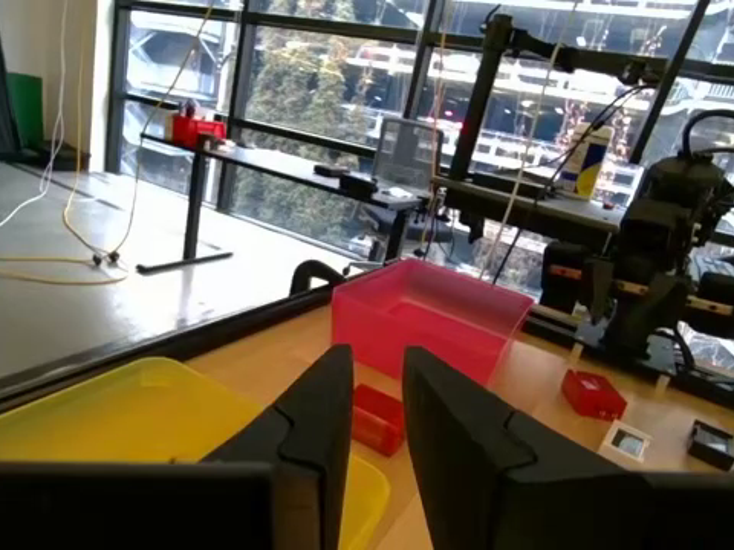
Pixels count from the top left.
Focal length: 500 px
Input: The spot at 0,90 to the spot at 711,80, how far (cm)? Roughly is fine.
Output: 501 cm
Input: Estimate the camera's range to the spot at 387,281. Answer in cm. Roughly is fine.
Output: 68 cm
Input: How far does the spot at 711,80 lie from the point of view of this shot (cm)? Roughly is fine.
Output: 273 cm
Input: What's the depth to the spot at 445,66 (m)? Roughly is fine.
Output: 3.37 m
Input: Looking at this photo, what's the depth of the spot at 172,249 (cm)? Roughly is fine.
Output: 317 cm
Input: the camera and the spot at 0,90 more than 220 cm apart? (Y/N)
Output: Y
